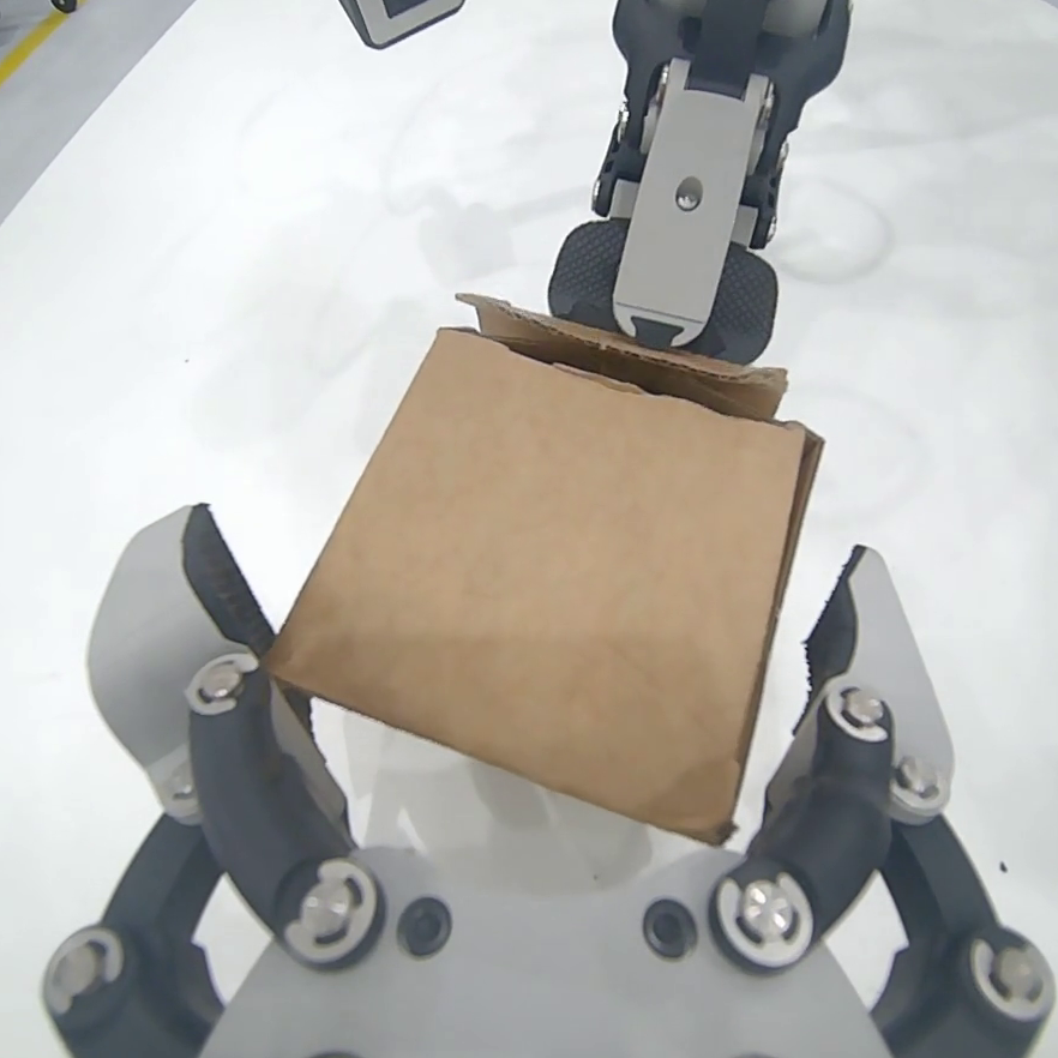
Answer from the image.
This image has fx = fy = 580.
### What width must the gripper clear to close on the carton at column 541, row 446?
~8.2 cm

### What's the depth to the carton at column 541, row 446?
~11.5 cm

